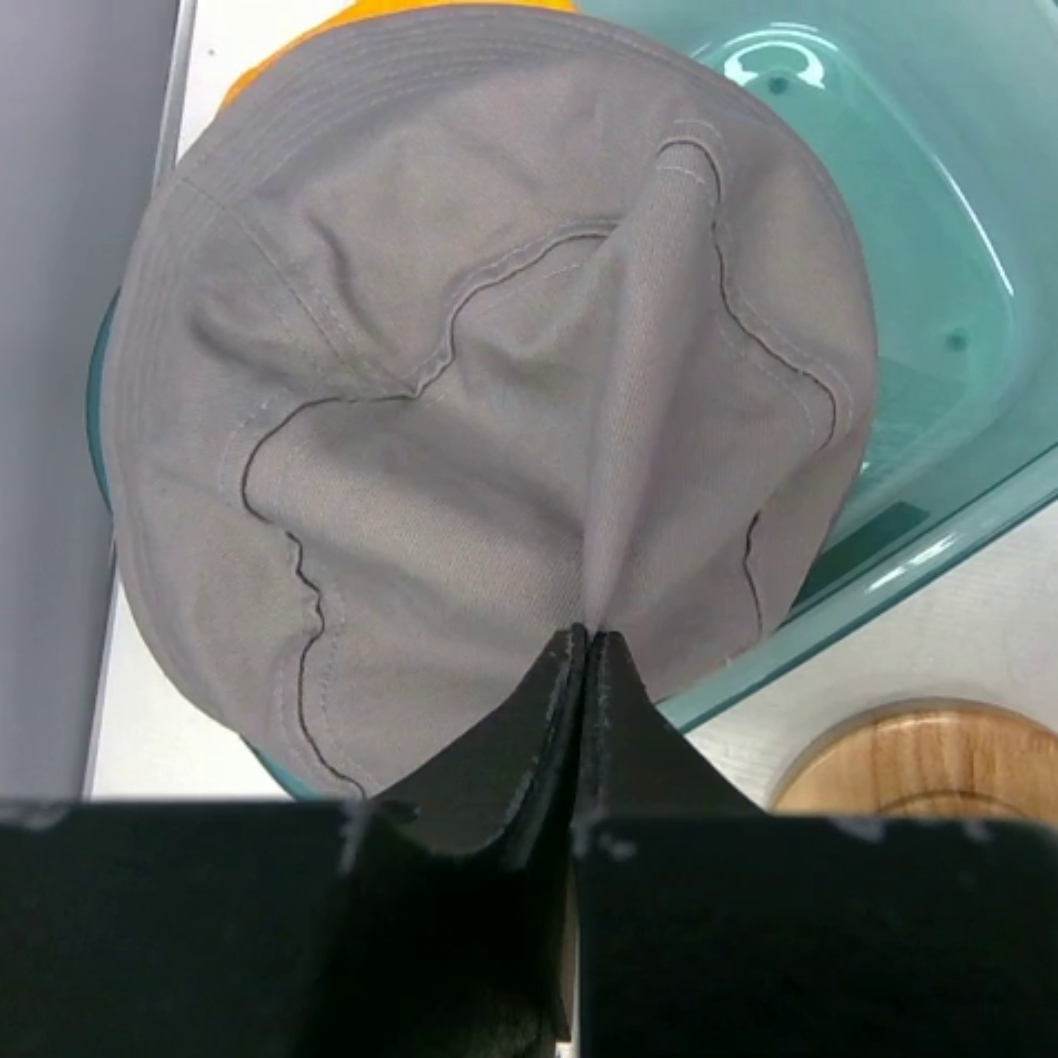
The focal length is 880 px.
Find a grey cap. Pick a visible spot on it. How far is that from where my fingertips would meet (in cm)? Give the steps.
Where the fingertips would meet: at (597, 644), depth ≈ 14.9 cm
Grey cap: at (490, 354), depth ≈ 18.0 cm
Ahead = object depth − fingertip depth = 18.0 − 14.9 = 3.1 cm
Right of the fingertips ≈ -2.3 cm
Down from the fingertips ≈ -5.6 cm
Straight-line distance = √(ahead² + right² + down²) = √(3.1² + (-2.3)² + (-5.6)²) = 6.8 cm
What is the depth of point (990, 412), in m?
0.34
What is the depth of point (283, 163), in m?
0.19
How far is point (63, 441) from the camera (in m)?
0.43
